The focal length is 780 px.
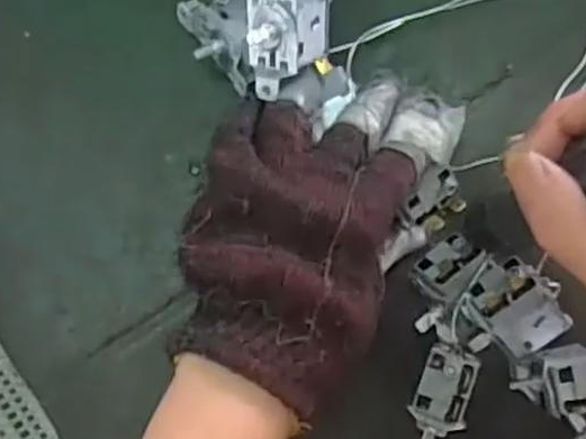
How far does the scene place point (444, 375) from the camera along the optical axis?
0.36 meters

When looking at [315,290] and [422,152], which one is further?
[422,152]

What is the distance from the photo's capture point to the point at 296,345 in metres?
0.33

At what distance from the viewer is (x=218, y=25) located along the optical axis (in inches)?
15.90

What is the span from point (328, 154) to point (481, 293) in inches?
3.97

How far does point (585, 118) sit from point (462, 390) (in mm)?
156

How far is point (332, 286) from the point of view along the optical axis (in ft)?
1.08

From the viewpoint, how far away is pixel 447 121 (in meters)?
0.38

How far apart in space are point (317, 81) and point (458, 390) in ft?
0.54

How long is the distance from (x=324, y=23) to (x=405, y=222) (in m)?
0.10

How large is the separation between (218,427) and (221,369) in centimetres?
2.3

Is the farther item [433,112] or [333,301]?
[433,112]

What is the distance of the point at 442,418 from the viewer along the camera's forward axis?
1.191 feet

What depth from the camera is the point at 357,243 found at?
33.4cm

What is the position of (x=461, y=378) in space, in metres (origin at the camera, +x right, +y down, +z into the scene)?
(0.079, 0.074, 0.364)

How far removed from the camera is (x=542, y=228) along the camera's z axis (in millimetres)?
252

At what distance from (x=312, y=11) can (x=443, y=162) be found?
0.10 meters

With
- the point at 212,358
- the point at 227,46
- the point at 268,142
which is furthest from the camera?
the point at 227,46

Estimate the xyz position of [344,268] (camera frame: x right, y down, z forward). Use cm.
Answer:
(2.2, 2.1, 33.2)

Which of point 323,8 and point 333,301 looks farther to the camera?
point 323,8

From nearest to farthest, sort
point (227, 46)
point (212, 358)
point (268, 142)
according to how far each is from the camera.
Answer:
1. point (212, 358)
2. point (268, 142)
3. point (227, 46)

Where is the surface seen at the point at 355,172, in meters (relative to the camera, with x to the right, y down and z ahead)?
(0.028, -0.021, 0.345)

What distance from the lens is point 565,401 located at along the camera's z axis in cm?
36.3
